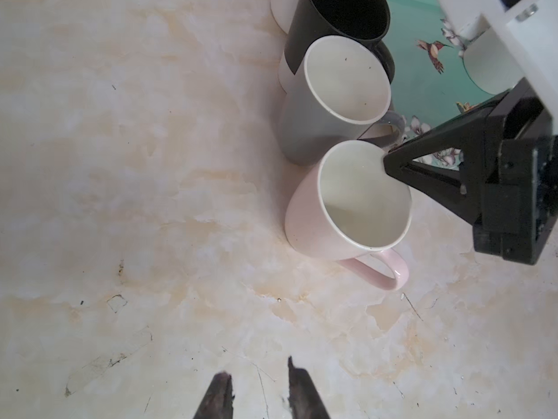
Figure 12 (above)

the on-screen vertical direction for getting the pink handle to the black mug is up
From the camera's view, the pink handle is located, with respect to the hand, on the right.
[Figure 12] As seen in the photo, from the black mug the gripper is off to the left.
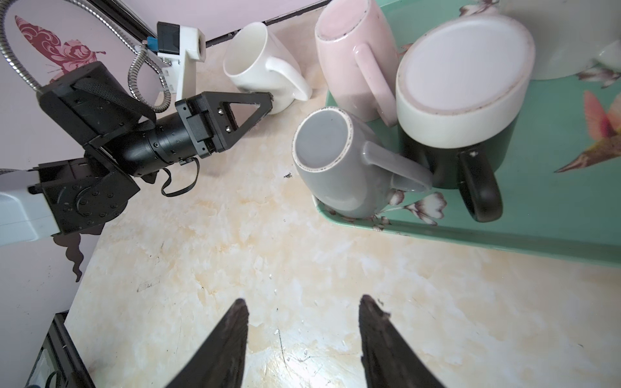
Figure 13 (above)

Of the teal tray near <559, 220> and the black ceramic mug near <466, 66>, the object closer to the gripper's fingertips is the black ceramic mug.
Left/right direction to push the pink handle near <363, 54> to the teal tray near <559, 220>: right.
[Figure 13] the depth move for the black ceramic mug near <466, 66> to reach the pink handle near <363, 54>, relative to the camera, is farther
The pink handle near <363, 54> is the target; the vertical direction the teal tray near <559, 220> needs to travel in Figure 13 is up.
